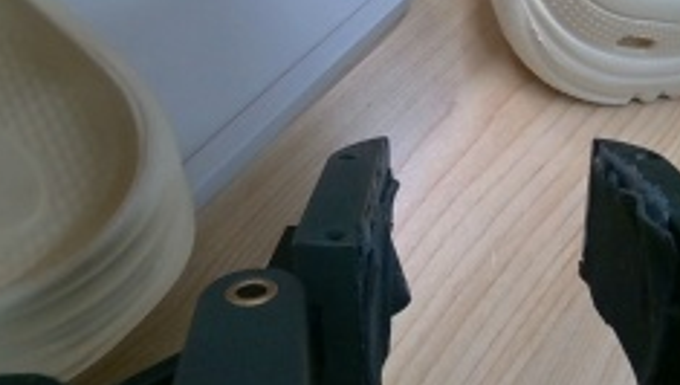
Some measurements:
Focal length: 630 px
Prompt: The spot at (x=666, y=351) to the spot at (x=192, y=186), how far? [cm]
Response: 15.5 centimetres

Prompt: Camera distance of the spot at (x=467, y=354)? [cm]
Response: 20.1 centimetres

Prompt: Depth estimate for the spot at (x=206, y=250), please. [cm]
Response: 20.5 centimetres

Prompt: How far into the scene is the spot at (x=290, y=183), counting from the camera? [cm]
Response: 22.0 centimetres

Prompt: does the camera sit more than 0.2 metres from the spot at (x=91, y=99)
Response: no

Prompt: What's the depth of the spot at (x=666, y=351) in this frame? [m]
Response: 0.076 metres

